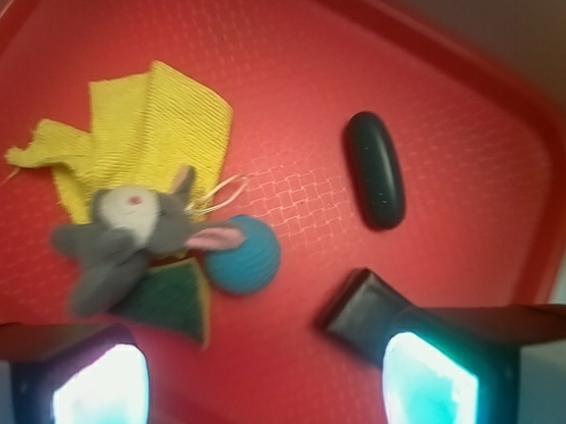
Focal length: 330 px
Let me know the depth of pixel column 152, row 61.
about 0.194m
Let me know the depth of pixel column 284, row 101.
about 0.206m
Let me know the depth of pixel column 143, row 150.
about 0.180m
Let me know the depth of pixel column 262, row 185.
about 0.196m
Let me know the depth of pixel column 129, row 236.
about 0.141m
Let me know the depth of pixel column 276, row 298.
about 0.188m
